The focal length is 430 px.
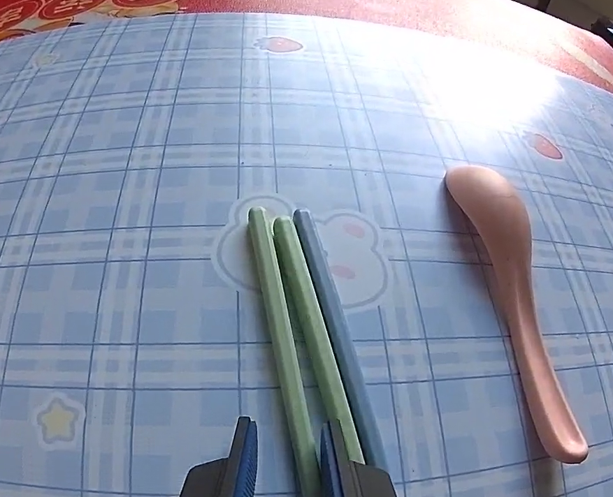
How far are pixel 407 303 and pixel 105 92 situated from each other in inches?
7.71

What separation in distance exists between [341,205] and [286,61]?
0.405 ft

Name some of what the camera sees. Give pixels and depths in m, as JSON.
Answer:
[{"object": "blue chopstick", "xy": [330, 310], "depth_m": 0.146}, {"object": "pink spoon", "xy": [512, 274], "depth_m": 0.162}]

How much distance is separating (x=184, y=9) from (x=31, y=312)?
10.45 inches

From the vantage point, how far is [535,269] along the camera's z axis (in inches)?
7.06

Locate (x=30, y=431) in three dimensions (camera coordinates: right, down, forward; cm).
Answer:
(-9.1, 5.6, 11.0)

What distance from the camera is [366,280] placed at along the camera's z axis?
0.530ft

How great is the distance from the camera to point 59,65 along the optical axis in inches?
9.20

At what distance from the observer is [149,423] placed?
0.391 ft

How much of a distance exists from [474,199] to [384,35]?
7.28 inches

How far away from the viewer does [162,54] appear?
24.5cm

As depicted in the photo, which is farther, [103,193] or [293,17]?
[293,17]

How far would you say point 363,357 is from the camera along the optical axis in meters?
0.143

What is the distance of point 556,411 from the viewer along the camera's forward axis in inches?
5.05

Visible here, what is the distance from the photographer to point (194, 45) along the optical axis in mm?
254

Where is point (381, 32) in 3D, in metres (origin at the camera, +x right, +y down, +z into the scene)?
(0.058, -0.169, 0.299)

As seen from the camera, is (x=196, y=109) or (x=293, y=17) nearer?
(x=196, y=109)

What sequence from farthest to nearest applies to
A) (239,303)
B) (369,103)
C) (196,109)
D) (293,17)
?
(293,17) > (369,103) > (196,109) > (239,303)
